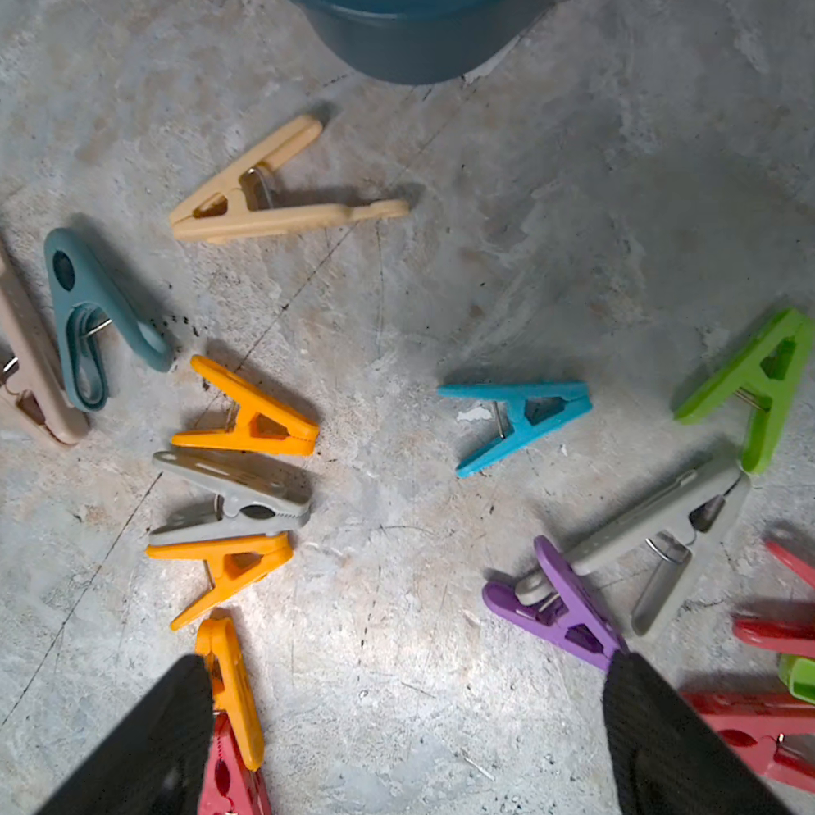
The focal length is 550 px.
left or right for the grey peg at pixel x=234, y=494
Left for the grey peg at pixel x=234, y=494.

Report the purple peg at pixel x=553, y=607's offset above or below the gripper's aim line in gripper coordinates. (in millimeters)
It's 59 millimeters down in the gripper's frame.

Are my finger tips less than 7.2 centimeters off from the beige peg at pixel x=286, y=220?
no

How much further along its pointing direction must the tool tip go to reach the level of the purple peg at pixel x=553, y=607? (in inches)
About 2.7 inches, forward only.

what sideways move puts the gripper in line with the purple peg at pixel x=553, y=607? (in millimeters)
My estimate is 53 millimeters to the right.

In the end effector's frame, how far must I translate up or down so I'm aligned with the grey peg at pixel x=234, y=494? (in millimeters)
Move the gripper 27 millimeters down.

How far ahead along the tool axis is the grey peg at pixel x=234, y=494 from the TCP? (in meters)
0.083 meters.

